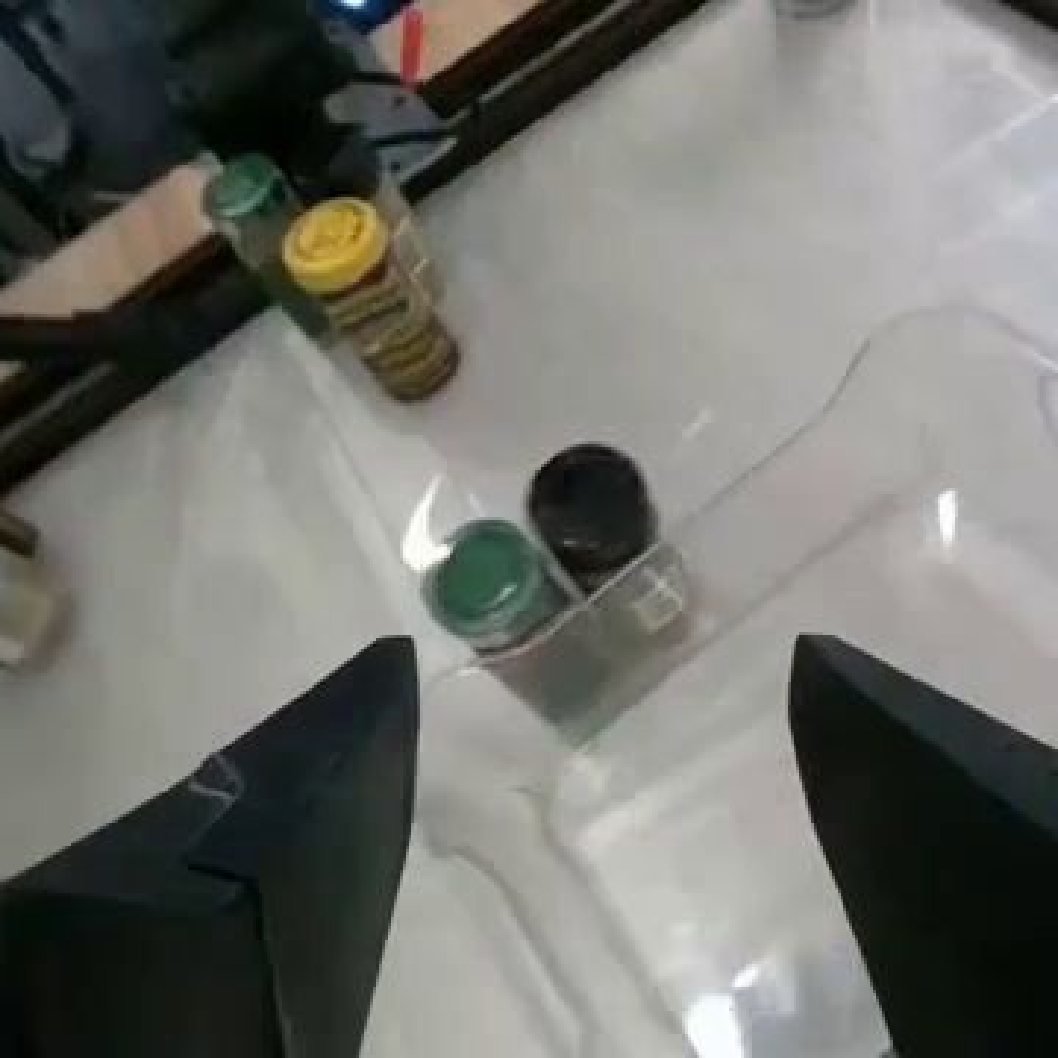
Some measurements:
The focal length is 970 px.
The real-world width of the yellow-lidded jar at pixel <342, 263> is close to 4.1 centimetres.
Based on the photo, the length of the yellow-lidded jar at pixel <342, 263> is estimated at 11.0 centimetres.
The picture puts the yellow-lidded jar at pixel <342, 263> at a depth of 43.5 centimetres.
